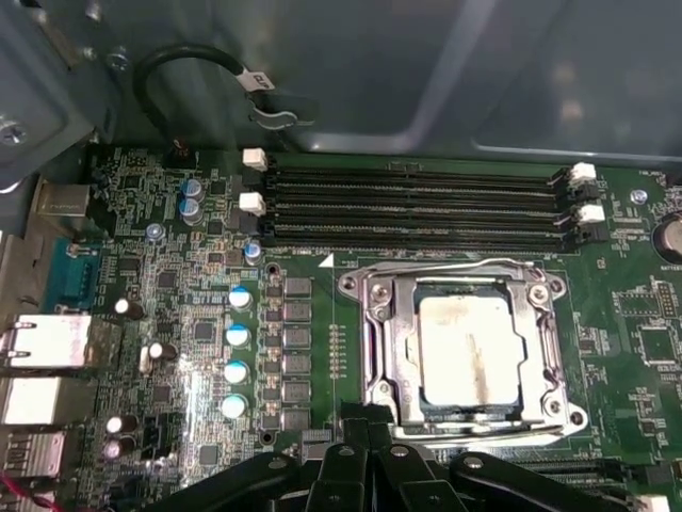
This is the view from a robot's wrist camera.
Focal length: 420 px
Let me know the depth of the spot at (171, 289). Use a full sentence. In this image, the depth of the spot at (171, 289) is roughly 17.6 centimetres.
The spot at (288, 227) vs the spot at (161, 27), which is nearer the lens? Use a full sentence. Comparing the spot at (288, 227) with the spot at (161, 27), the nearer to the camera is the spot at (161, 27).
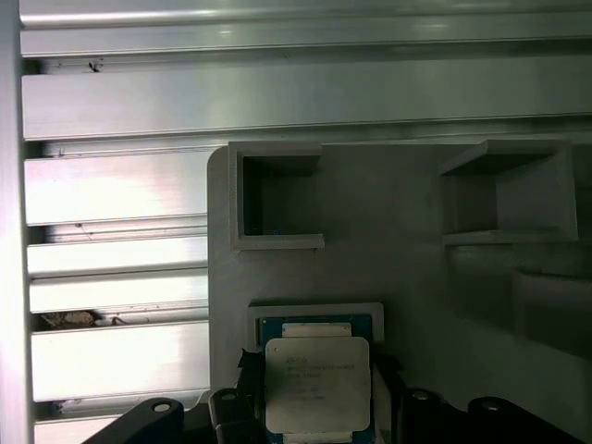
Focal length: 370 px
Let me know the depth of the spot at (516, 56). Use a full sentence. In this image, the depth of the spot at (516, 56) is roughly 18.4 centimetres.
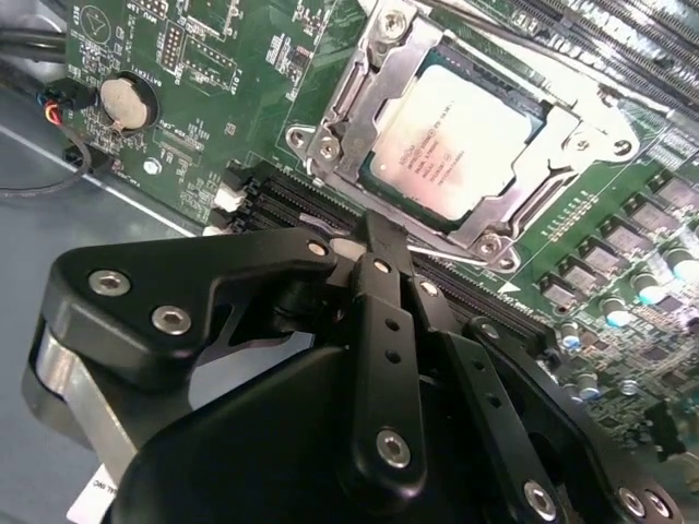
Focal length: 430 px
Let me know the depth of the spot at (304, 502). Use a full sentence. In this image, the depth of the spot at (304, 502) is roughly 5.9 centimetres.
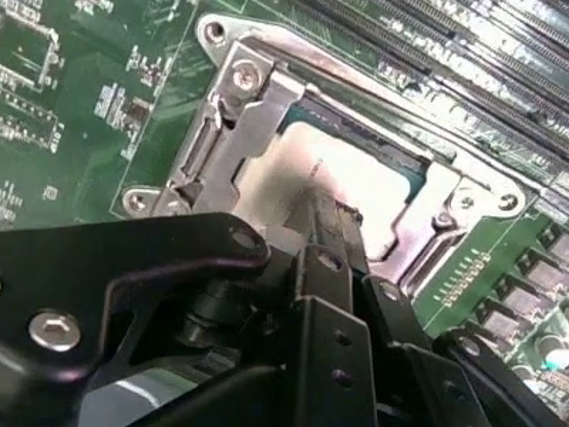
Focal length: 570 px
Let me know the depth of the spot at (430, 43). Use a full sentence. In this image, the depth of the spot at (430, 43) is roughly 14.8 centimetres.
